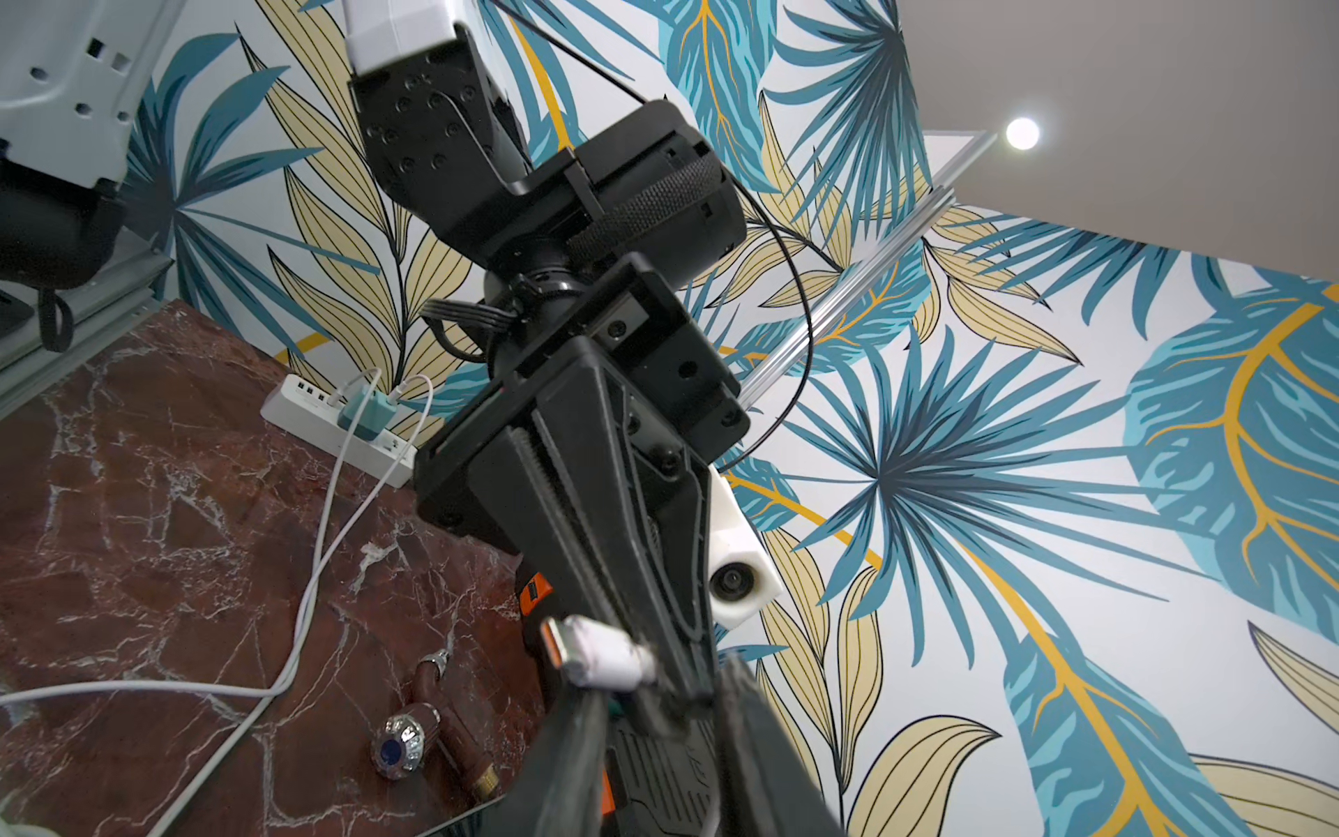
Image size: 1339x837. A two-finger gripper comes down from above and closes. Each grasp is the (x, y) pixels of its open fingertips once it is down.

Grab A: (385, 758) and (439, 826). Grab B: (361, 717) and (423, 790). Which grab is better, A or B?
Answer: B

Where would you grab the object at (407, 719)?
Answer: [[372, 716], [421, 783]]

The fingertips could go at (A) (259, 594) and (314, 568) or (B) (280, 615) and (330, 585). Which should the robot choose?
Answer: B

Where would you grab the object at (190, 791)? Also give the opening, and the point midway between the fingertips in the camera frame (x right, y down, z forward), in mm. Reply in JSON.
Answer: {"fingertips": [[265, 653], [315, 670]], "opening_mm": 34, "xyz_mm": [-260, 165, 332]}

